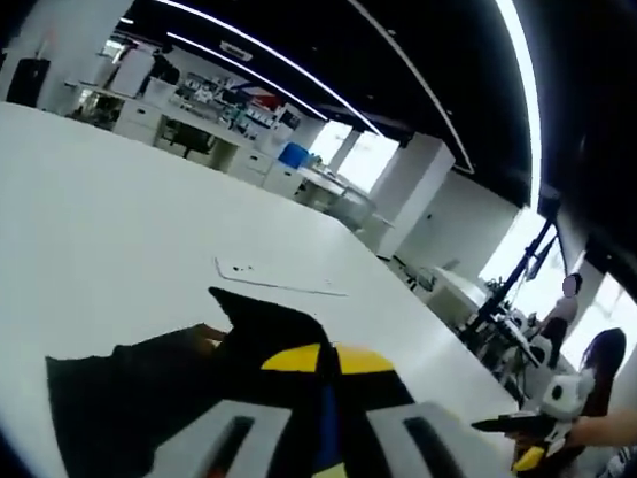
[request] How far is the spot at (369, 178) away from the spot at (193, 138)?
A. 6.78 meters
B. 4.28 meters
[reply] B
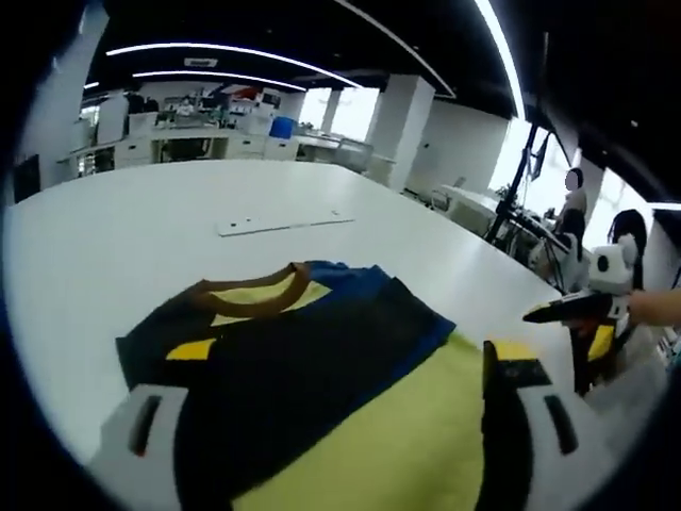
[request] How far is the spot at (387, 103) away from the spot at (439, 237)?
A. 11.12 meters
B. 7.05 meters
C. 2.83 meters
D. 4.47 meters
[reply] D
